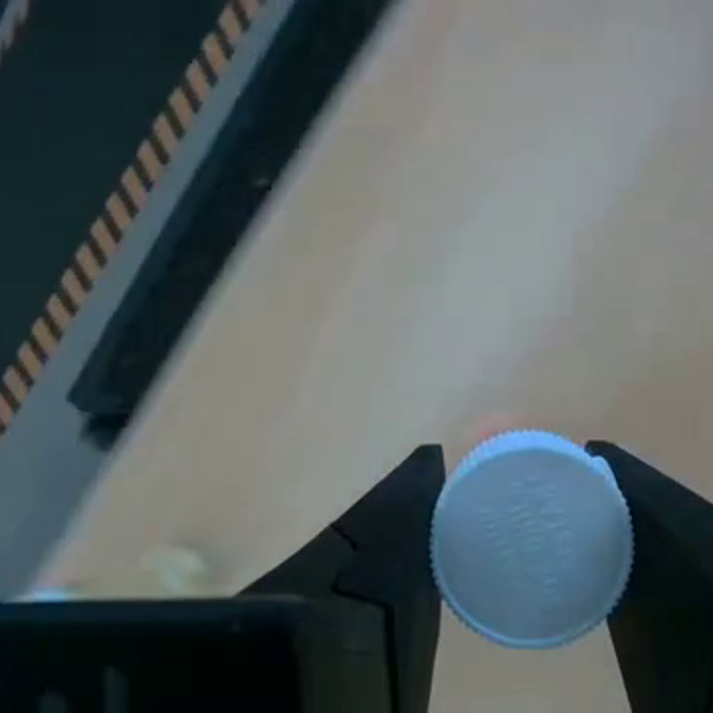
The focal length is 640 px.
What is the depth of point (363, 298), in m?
0.203
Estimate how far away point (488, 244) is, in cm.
19.5
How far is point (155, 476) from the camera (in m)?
0.218
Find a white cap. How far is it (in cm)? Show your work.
Location: (531, 545)
Endpoints: (531, 432), (531, 646)
Span in pixels = 646 − 432 = 214 px
Actual span ≈ 2.6 cm
Depth = focal length × actual span ÷ span in pixels = 640 × 2.6 ÷ 214 = 7.8 cm
